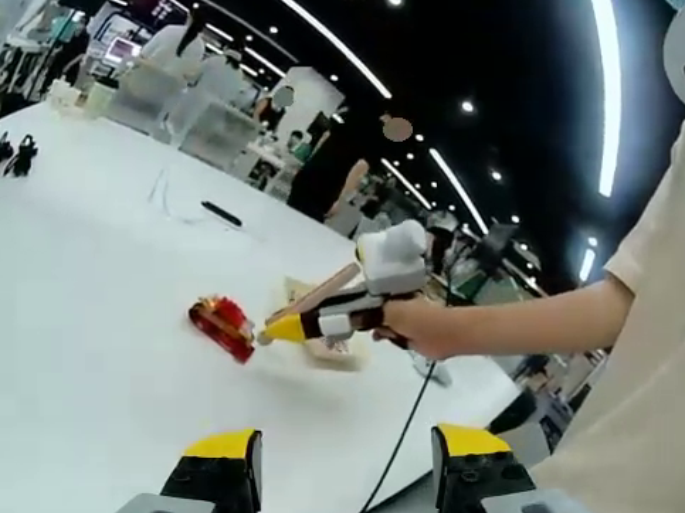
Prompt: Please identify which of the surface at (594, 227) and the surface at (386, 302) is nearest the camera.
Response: the surface at (386, 302)

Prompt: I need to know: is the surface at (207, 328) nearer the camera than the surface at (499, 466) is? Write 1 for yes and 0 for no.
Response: 0

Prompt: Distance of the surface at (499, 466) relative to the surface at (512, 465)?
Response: 0.4 centimetres

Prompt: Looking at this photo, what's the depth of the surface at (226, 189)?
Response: 95.3 centimetres

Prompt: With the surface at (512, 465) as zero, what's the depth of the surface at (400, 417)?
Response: 39.0 centimetres

